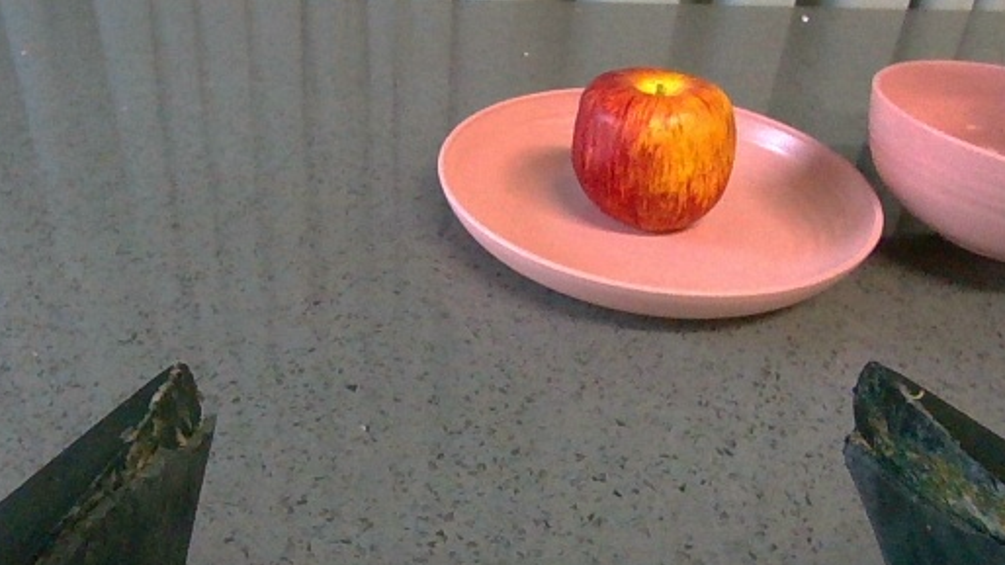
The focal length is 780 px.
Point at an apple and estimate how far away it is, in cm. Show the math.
Location: (654, 130)
Edge pixels: (573, 133), (732, 165)
Size in the image = √((732 - 573)² + (165 - 133)²) = 162 px
Real size ≈ 6.8 cm
Depth = focal length · real size / size in the image = 780 · 6.8 / 162 = 32.7 cm
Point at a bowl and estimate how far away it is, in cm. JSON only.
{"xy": [955, 106], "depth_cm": 38.8}
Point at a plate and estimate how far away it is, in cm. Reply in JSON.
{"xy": [792, 223], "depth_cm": 35.2}
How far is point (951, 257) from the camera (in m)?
0.348
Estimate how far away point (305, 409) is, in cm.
25.7
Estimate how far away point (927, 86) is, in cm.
38.3
